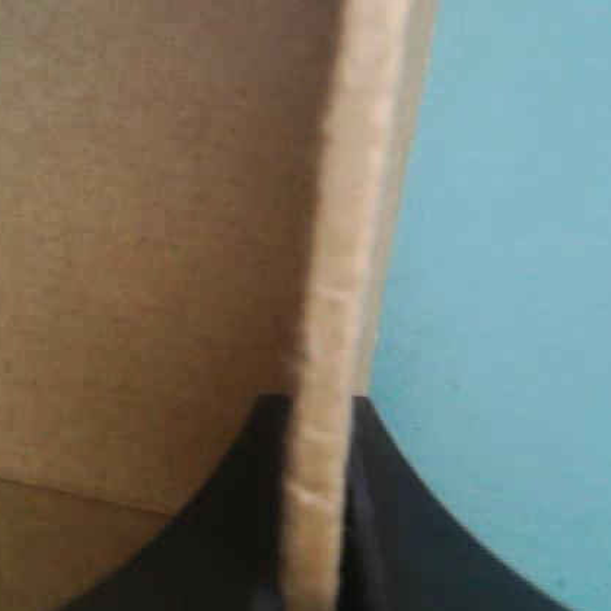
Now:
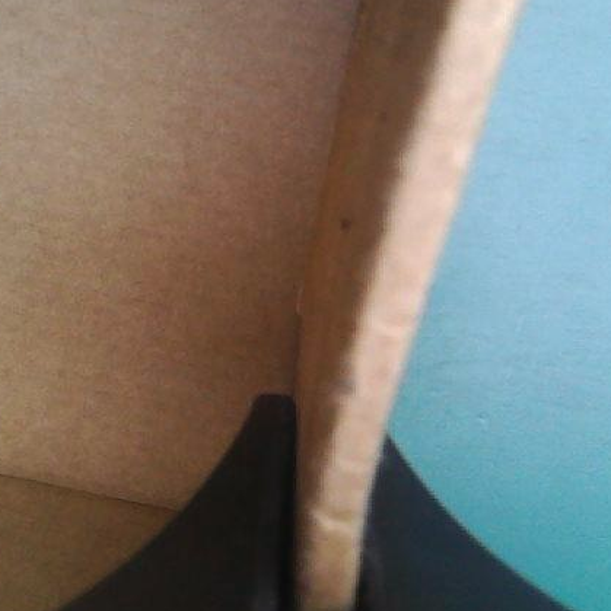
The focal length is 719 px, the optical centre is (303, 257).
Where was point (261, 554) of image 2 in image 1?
on the gripper
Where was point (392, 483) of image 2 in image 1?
on the gripper
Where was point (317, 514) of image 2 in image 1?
moved
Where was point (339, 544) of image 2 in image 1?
moved
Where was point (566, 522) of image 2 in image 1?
out of view
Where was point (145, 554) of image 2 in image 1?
on the gripper
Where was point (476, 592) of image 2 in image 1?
on the gripper
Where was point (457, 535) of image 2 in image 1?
on the gripper
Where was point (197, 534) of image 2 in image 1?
on the gripper
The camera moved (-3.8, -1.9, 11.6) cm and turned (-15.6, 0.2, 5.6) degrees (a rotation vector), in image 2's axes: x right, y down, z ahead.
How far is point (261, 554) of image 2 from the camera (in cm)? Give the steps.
In image 1: it moves with the camera, so can't triangulate
Estimated depth ≈ 7.4 cm
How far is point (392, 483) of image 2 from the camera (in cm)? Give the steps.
In image 1: it moves with the camera, so can't triangulate
Estimated depth ≈ 9.0 cm
